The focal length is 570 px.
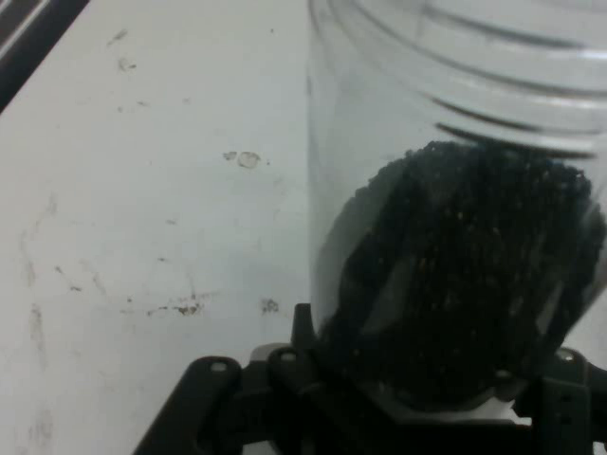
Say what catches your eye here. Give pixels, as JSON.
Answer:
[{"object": "jar", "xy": [454, 236]}, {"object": "grains", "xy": [465, 274]}]

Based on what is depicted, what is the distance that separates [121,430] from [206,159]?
14.7 centimetres

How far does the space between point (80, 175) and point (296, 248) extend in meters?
0.127

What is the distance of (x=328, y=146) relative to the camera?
1.058 ft

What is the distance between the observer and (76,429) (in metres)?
0.216

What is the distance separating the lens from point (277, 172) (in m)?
0.301

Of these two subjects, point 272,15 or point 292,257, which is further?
point 272,15

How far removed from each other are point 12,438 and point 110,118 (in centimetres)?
18.8

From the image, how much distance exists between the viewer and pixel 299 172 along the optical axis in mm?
300

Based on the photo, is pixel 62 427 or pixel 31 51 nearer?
pixel 62 427

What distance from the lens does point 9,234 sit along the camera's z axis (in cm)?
28.1

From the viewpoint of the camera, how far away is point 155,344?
0.780ft

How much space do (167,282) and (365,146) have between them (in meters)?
0.134

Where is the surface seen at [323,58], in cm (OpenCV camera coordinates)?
(1.2, -10.7, 36.3)

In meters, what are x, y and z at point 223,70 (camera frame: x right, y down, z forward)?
(-0.051, -0.099, 0.362)

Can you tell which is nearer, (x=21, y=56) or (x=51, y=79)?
(x=51, y=79)

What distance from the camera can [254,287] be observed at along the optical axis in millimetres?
254

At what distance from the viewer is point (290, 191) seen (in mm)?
292
